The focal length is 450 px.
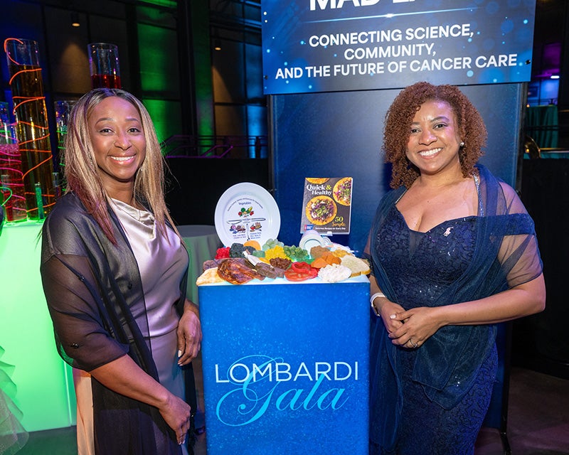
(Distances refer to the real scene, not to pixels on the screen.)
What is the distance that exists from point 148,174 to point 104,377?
0.63m

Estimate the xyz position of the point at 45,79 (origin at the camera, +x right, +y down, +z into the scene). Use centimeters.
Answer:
(-508, -313, 946)

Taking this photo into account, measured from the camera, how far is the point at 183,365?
152 centimetres

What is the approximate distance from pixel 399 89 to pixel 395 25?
0.27 meters

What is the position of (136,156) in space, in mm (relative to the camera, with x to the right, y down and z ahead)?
(-445, -213, 1345)

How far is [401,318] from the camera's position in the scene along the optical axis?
144cm

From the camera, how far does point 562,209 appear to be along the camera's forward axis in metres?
3.07

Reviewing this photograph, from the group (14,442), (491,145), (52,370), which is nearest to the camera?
(14,442)

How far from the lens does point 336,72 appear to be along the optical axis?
2.08 m

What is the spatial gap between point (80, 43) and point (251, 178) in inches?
233

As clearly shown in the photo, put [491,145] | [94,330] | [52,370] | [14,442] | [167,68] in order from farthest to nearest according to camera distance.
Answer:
[167,68], [52,370], [491,145], [14,442], [94,330]

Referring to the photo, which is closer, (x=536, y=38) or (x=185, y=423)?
(x=185, y=423)

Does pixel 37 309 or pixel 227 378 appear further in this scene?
pixel 37 309

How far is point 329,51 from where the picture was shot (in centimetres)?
205

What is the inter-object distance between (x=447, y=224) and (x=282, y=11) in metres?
1.28

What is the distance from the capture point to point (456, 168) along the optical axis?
156 centimetres

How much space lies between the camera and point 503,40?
1925 mm

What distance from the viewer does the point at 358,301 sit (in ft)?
4.20

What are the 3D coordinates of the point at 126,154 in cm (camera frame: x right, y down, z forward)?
(-46, -21, 131)

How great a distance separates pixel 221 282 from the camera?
1284 mm

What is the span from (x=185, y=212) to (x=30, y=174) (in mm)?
4402

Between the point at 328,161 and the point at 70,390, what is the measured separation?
197 centimetres

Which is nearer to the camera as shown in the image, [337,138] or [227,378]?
[227,378]
